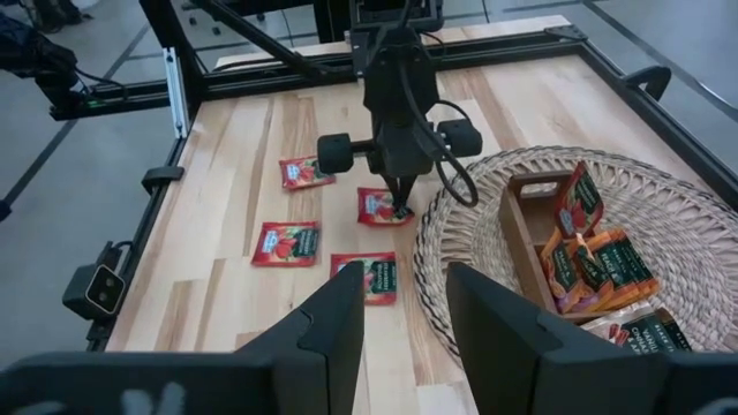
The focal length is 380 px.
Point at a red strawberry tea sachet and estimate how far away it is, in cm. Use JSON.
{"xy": [288, 240], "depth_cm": 46.1}
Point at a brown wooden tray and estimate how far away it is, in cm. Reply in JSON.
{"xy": [526, 208], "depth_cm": 43.1}
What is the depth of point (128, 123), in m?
2.276
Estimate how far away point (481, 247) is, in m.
0.430
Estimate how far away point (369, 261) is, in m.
0.432
